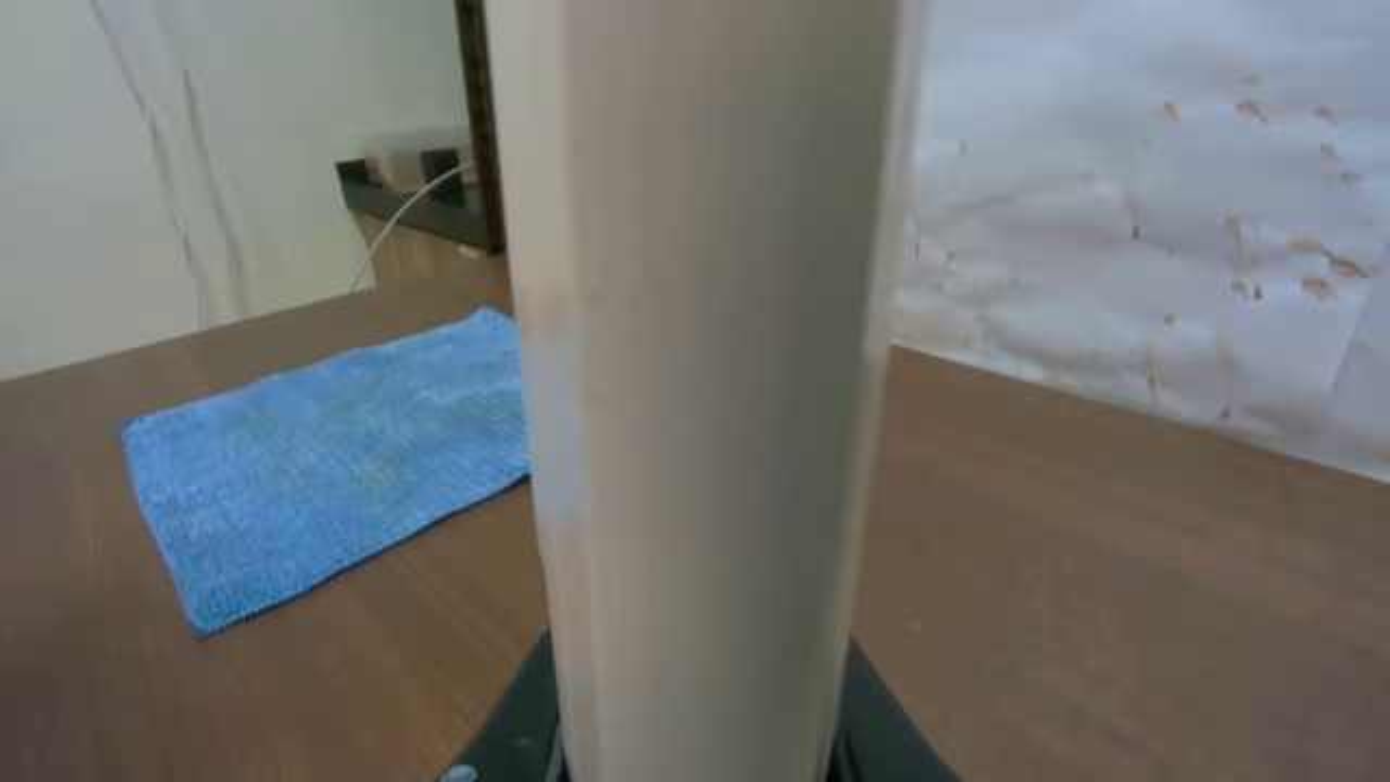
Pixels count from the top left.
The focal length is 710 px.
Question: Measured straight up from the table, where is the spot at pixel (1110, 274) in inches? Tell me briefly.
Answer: Its height is 3 inches.

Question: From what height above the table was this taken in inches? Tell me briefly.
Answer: The camera is at 9 inches.

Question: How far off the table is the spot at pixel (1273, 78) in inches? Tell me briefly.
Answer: Its height is 8 inches.

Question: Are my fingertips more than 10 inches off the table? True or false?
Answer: false

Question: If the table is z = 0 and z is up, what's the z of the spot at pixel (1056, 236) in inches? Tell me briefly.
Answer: It's 4 inches up.

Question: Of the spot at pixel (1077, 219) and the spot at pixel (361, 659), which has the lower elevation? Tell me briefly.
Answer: It's the spot at pixel (361, 659).

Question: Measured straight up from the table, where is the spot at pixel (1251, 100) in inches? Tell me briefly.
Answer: It's 7 inches up.

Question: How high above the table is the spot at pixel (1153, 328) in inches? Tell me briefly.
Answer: Its height is 2 inches.

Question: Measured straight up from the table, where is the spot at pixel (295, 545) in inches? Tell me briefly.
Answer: It's 0 inches up.

